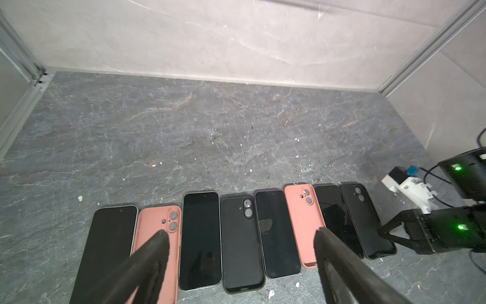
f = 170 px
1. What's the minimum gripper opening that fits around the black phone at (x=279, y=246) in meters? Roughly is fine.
0.07 m
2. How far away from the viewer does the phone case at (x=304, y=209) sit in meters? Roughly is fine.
0.38 m
